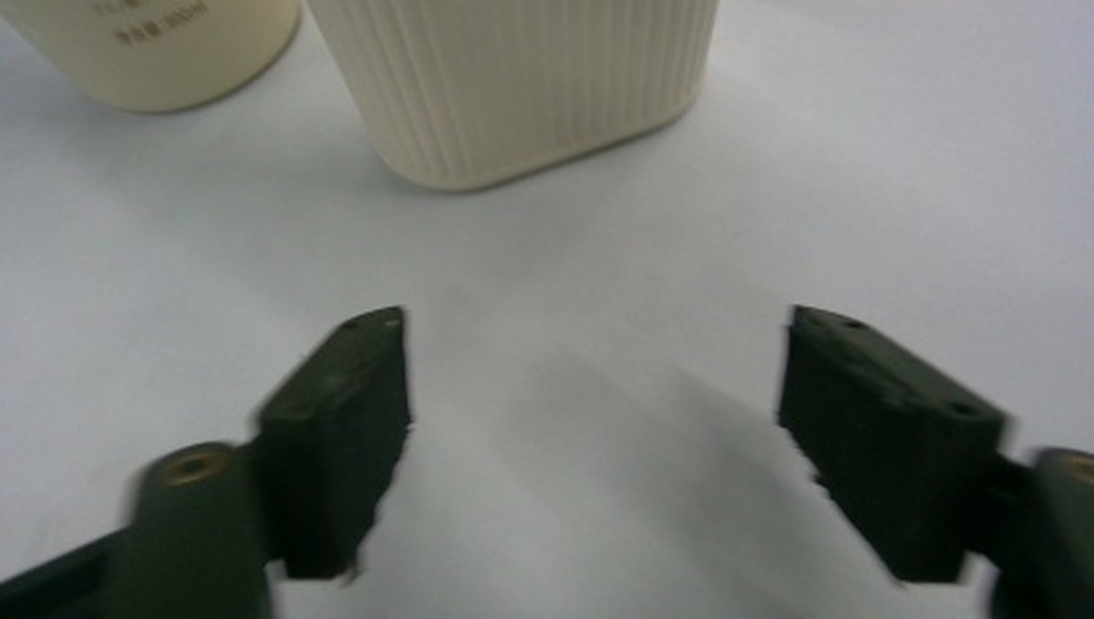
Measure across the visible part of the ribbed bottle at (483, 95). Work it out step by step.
Actual size ≈ 9.1 cm
Edges: (352, 95), (697, 95)
Size in pixels = 697 − 352 = 345 px
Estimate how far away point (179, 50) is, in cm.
15.8
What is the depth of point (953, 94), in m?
0.157
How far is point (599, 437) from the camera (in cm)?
12.1
